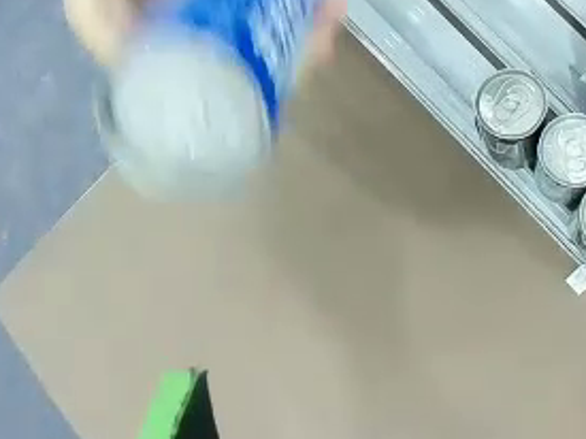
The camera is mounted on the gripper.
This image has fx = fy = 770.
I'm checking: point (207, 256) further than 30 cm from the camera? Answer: Yes
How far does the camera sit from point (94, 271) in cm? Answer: Approx. 72.5 cm
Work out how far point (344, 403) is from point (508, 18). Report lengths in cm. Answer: Approx. 36.5 cm
